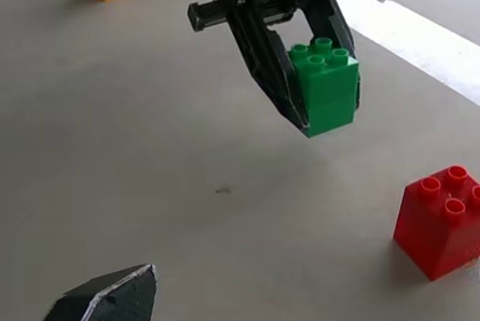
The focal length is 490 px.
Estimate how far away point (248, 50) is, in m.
0.260
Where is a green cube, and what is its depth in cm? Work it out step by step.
Pixel: (328, 74)
Edges: (319, 38), (338, 127)
Apparent span = √((338 - 319)² + (127 - 38)²) = 91 px
Actual span ≈ 4.8 cm
Distance from the camera = focal length × actual span / apparent span = 490 × 4.8 / 91 = 25.8 cm
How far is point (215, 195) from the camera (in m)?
0.262
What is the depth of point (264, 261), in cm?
23.3
